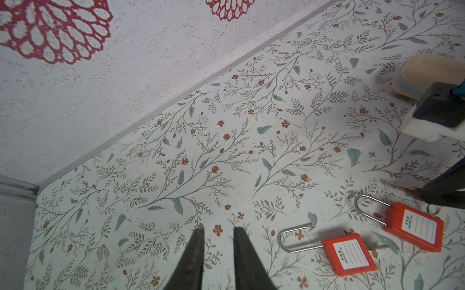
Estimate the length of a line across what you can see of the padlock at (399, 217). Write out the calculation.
Real size ≈ 4.0 cm
Edge pixels: (393, 235), (405, 205)
Size in pixels = √((405 - 393)² + (235 - 205)²) = 32 px
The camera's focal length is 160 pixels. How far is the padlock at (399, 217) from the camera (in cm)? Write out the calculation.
Distance from the camera = focal length · real size / size in pixels = 160 · 4.0 / 32 = 20.0 cm
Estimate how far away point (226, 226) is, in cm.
28.1
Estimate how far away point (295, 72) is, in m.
0.40
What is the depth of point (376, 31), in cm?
39.4
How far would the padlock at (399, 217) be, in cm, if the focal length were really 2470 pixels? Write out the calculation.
Distance from the camera = focal length · real size / size in pixels = 2470 · 4.0 / 32 = 308.8 cm
